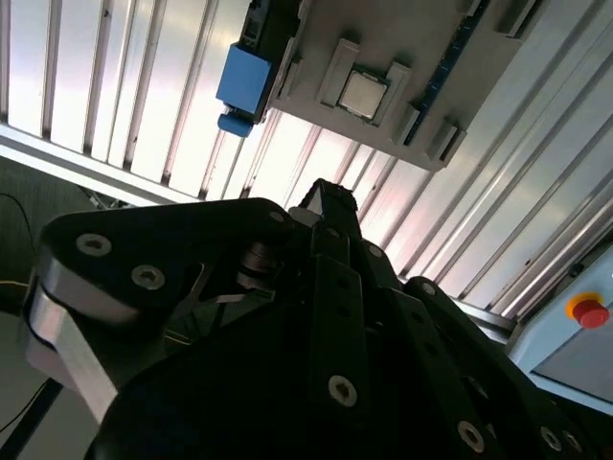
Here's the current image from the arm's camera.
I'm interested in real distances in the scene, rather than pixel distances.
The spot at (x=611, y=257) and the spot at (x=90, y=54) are 52.5 centimetres apart.
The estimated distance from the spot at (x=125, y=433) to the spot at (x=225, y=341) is 2.4 centimetres.
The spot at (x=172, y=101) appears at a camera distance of 34.8 centimetres.
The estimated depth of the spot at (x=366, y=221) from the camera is 40.5 centimetres.
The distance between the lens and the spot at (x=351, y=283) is 9.6 centimetres.
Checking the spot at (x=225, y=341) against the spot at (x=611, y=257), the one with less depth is the spot at (x=225, y=341).
